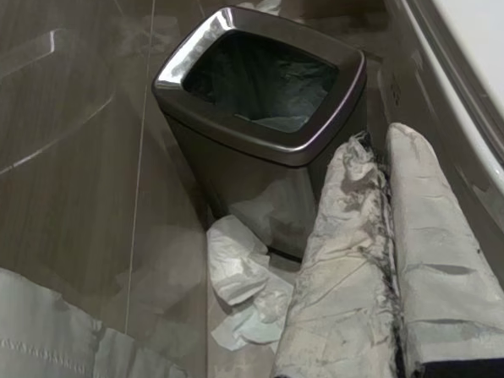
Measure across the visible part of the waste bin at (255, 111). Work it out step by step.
Real size ≈ 29.5 cm
Endpoints: (210, 205), (298, 24)
Size in pixels = √((298 − 210)² + (205 − 24)²) = 201 px
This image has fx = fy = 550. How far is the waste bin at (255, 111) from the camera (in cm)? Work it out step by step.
Distance from the camera = focal length × real size ÷ size in pixels = 550 × 29.5 ÷ 201 = 80.7 cm
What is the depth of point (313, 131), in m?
0.619
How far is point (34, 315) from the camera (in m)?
0.189
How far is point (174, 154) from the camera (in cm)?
78.7
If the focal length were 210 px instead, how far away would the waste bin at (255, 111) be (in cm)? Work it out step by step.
Distance from the camera = focal length × real size ÷ size in pixels = 210 × 29.5 ÷ 201 = 30.8 cm
